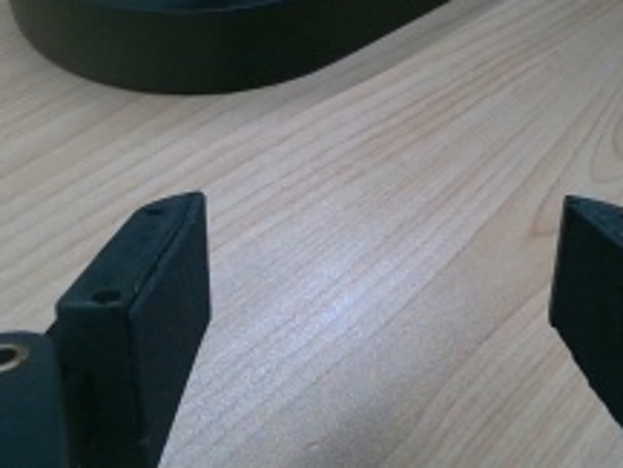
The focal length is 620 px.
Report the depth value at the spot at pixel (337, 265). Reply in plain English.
Somewhere near 16.1 cm.
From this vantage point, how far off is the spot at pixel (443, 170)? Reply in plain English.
I'd say 18.3 cm.
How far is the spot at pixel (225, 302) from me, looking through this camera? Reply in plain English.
Its depth is about 15.4 cm.
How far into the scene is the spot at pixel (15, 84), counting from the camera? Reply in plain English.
It's roughly 20.5 cm from the lens.
